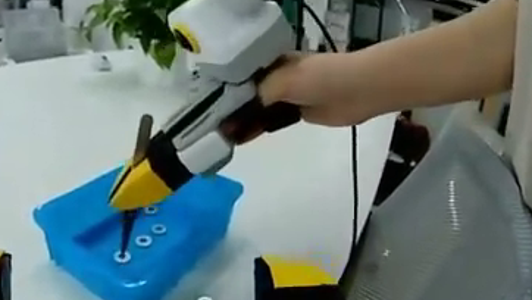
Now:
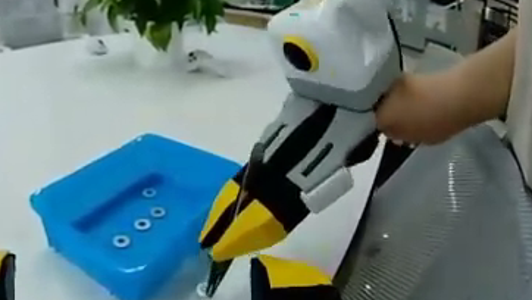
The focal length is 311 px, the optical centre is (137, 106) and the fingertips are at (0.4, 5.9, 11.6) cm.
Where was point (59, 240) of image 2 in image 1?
[60, 253]
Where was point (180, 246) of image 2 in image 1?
[180, 262]
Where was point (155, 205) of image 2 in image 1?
[156, 221]
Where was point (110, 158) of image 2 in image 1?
[113, 175]
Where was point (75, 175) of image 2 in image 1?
[78, 191]
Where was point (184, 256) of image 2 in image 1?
[185, 272]
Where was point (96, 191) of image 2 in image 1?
[98, 207]
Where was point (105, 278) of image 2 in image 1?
[105, 292]
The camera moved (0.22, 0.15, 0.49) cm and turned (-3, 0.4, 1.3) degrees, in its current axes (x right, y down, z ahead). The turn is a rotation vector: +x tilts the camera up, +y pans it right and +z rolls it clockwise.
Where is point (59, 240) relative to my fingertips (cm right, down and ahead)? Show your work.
Same point in image 1: (60, 253)
Lens distortion: too large to triangulate
Depth by eye ~ 23.3 cm
Right of the camera ~ -6.4 cm
Down from the camera ~ 11.0 cm
From the fingertips = (right, down, depth) - fingertips = (-6.4, 11.0, 23.3) - (0.4, 5.9, 11.6) = (-6.8, 5.1, 11.7) cm
Between the fingers? no
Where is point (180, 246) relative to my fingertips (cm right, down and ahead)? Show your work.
Same point in image 1: (180, 262)
Lens distortion: too large to triangulate
Depth by eye ~ 22.7 cm
Right of the camera ~ 3.4 cm
Down from the camera ~ 11.1 cm
From the fingertips = (right, down, depth) - fingertips = (3.4, 11.1, 22.7) - (0.4, 5.9, 11.6) = (3.0, 5.2, 11.1) cm
Between the fingers? no
